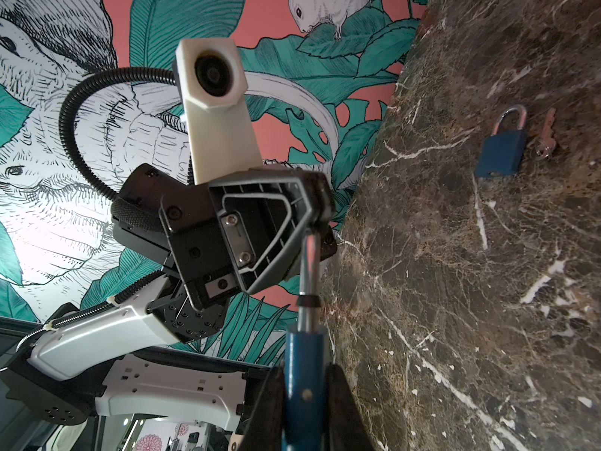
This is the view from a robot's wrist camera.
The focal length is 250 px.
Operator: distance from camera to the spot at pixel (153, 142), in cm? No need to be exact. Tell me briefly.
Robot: Somewhere near 56 cm.
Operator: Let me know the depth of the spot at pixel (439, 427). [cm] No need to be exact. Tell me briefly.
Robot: I'd estimate 22 cm.
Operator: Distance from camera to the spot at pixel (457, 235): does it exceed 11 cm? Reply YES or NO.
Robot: YES.
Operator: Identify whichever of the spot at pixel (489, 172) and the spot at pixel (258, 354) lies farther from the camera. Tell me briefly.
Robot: The spot at pixel (258, 354) is more distant.
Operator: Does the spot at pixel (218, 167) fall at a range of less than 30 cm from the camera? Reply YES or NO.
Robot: YES.
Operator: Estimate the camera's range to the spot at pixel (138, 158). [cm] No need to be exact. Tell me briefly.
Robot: That's 56 cm.
